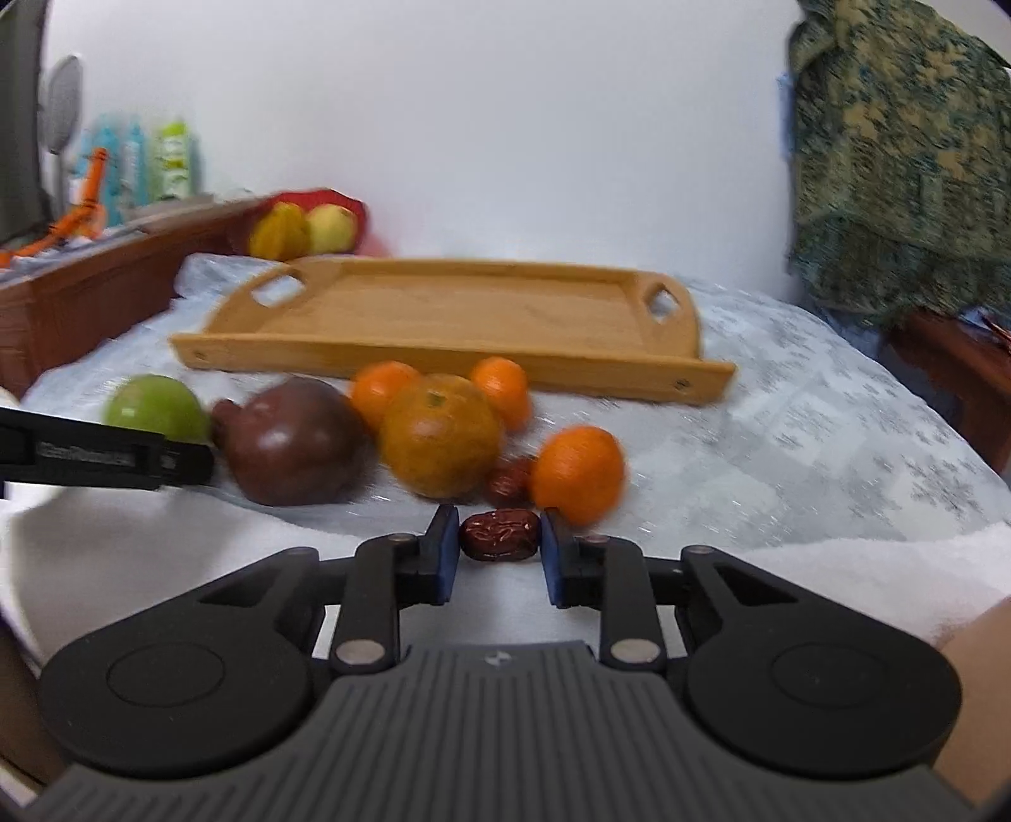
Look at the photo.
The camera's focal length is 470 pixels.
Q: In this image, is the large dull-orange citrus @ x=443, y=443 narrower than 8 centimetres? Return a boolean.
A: True
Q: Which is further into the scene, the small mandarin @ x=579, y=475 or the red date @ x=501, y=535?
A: small mandarin
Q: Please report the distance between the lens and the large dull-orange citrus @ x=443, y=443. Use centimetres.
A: 17.6
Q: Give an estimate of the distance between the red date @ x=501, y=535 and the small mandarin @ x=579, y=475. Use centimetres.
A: 4.7
